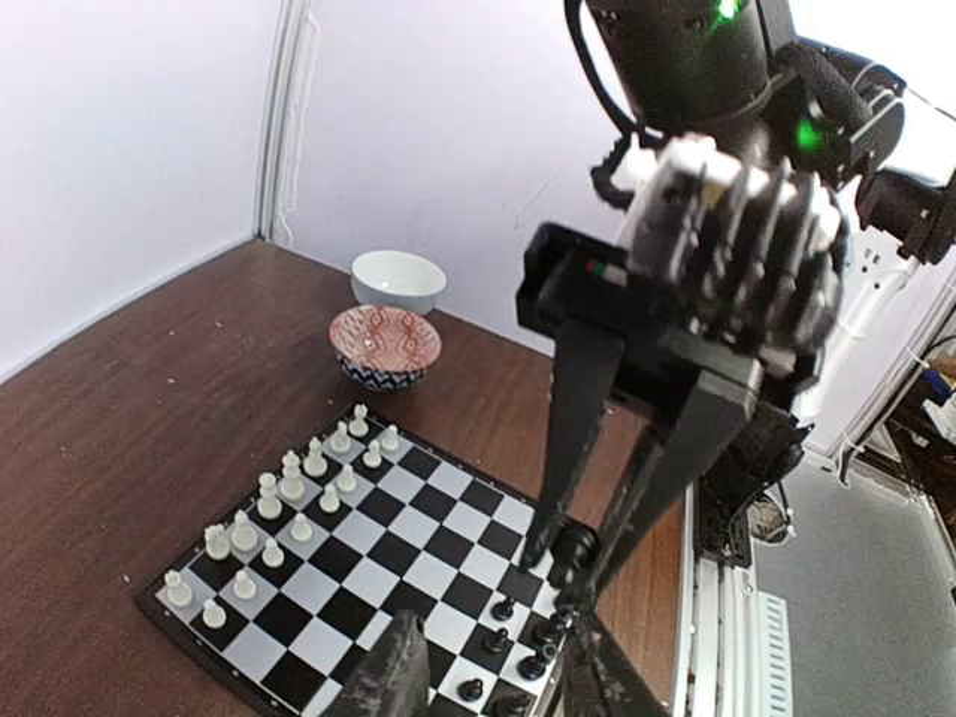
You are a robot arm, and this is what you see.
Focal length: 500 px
Query: How far in front of the end effector tip, along its axis, is the black-and-silver checked chessboard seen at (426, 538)? Roughly is fine.
Result: 229 millimeters
Query: From the wrist camera view, is the black-and-silver checked chessboard on the gripper's left side? Return a boolean.
Result: true
